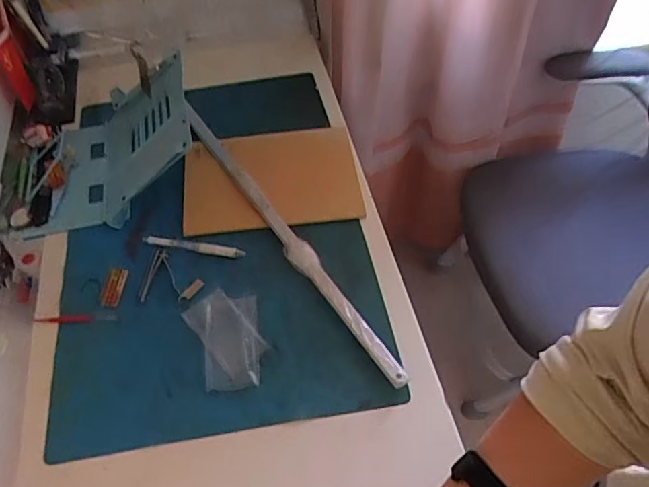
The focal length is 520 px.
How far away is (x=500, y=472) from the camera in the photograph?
39.5 centimetres

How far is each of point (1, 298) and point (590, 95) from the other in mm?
1134

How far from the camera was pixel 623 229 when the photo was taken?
1.233 meters

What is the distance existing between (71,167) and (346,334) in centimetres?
48.1

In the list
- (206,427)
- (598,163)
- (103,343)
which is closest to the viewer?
(206,427)

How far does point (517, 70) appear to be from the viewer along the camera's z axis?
3.274 ft

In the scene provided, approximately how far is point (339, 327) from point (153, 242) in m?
0.270

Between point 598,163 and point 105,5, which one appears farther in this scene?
point 598,163

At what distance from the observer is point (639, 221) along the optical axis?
1234 millimetres

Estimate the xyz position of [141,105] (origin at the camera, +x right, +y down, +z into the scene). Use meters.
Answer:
(-0.263, -0.197, 0.733)

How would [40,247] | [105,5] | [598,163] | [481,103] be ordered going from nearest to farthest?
[40,247] → [105,5] → [481,103] → [598,163]

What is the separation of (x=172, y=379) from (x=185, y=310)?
81mm

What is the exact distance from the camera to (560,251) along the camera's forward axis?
48.88 inches

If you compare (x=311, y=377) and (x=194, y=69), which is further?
(x=194, y=69)

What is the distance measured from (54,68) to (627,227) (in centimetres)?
123.4

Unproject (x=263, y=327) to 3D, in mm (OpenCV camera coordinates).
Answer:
(-72, 97, 601)

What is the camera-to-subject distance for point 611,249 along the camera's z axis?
1.241m

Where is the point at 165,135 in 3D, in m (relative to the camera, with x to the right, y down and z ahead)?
(-0.211, -0.143, 0.678)

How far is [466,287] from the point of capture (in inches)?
56.50

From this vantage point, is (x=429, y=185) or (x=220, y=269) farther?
(x=429, y=185)

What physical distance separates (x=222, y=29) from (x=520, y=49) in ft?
1.782

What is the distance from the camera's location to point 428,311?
4.677 ft

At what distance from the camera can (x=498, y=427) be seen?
0.405 m
